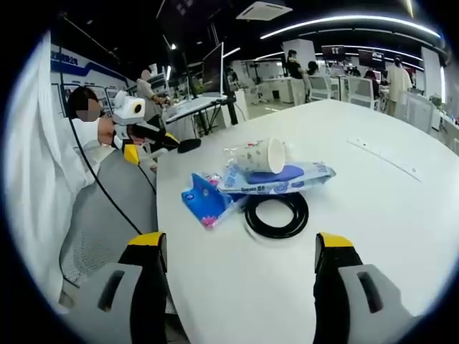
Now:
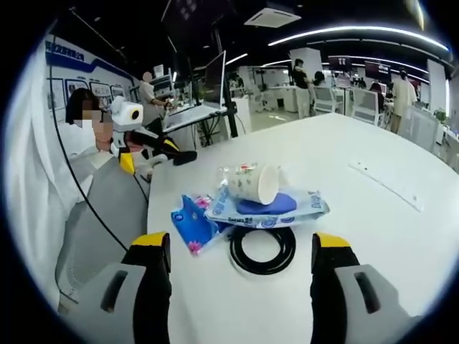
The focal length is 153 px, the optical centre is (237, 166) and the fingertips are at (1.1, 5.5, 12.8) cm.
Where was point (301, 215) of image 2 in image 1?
[310, 179]
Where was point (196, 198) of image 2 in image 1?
[206, 177]
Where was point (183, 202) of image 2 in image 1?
[194, 181]
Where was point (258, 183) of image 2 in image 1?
[267, 152]
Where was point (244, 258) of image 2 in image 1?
[260, 224]
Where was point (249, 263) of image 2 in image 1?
[266, 228]
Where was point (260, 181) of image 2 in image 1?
[269, 150]
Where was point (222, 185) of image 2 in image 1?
[230, 163]
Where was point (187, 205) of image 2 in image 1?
[197, 183]
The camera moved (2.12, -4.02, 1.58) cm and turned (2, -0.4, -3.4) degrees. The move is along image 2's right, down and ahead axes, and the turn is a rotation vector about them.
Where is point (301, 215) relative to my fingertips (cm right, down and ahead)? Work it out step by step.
Same point in image 1: (310, 179)
Lens distortion: too large to triangulate
Depth ≈ 21.3 cm
Right of the camera ≈ 9.9 cm
Down from the camera ≈ 7.5 cm
From the fingertips = (right, down, depth) - fingertips = (9.9, 7.5, 21.3) - (1.1, 5.5, 12.8) = (8.8, 2.0, 8.5) cm
Between the fingers? no
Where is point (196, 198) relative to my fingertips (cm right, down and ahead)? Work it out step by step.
Same point in image 1: (206, 177)
Lens distortion: too large to triangulate
Depth ≈ 34.6 cm
Right of the camera ≈ -9.7 cm
Down from the camera ≈ 7.6 cm
From the fingertips = (right, down, depth) - fingertips = (-9.7, 7.6, 34.6) - (1.1, 5.5, 12.8) = (-10.8, 2.1, 21.8) cm
Between the fingers? no
